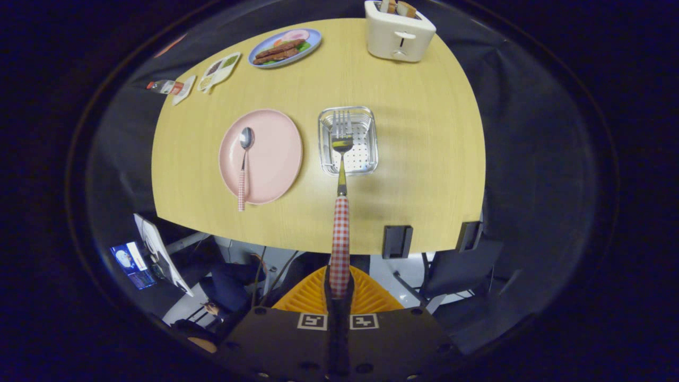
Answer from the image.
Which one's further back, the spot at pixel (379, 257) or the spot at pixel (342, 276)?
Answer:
the spot at pixel (379, 257)
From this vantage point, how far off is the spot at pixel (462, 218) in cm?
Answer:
approximately 30.5 centimetres
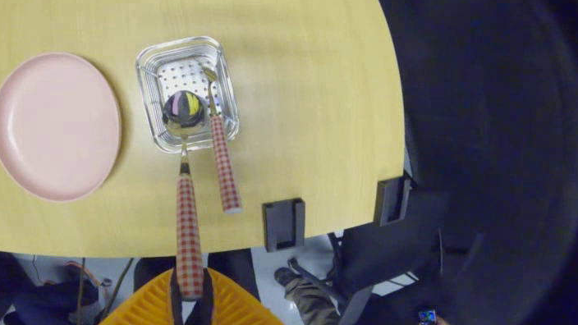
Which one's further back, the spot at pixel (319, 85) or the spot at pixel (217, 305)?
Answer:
the spot at pixel (319, 85)
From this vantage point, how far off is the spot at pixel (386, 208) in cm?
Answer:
approximately 39.1 centimetres
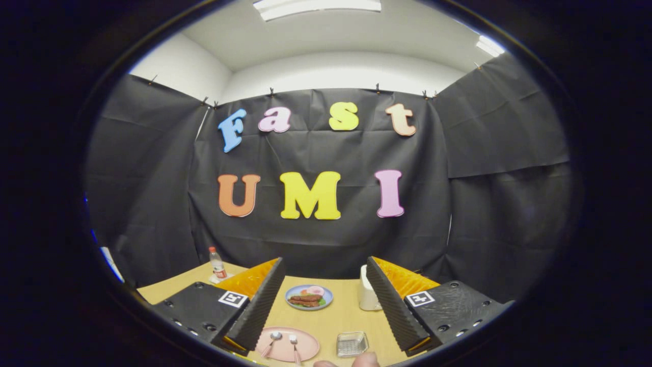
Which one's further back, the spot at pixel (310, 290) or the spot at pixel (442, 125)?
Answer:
the spot at pixel (442, 125)
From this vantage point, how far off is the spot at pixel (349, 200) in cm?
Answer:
approximately 83.8 centimetres
